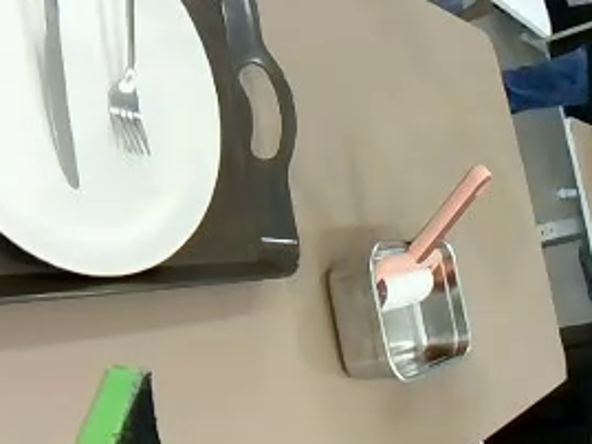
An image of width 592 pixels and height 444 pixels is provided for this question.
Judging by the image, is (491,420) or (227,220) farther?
(491,420)

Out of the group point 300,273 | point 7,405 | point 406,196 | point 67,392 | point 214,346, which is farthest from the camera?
point 406,196

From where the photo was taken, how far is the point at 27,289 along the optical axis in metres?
0.442

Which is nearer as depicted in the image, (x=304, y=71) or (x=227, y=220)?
(x=227, y=220)

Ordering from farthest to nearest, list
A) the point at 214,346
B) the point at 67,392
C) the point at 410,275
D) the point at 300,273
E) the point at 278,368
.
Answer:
the point at 410,275, the point at 300,273, the point at 278,368, the point at 214,346, the point at 67,392

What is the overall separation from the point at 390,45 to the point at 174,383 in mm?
563

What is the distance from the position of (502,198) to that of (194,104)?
691mm

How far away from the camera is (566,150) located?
2.174m

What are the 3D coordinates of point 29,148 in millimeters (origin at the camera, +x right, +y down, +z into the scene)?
(-160, -42, 462)

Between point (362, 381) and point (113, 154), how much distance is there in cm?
33.7

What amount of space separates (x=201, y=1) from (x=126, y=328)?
286 millimetres

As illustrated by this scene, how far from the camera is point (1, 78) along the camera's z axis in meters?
0.452

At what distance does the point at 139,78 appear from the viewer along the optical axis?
553 millimetres

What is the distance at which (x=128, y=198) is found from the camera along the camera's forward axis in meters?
0.521

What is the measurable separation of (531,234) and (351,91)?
53.3 cm

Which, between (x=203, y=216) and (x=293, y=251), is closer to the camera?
(x=203, y=216)

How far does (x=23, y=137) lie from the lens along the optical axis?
45.9 centimetres

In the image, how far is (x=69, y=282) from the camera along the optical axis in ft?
1.556

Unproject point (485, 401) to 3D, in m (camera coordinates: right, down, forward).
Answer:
(0.229, 0.223, 0.950)

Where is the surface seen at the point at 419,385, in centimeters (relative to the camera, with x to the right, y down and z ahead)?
(12.6, 17.2, 81.6)

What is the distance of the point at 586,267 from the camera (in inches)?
82.09

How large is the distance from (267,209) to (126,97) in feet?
0.562

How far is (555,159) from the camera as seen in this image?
2.191 meters
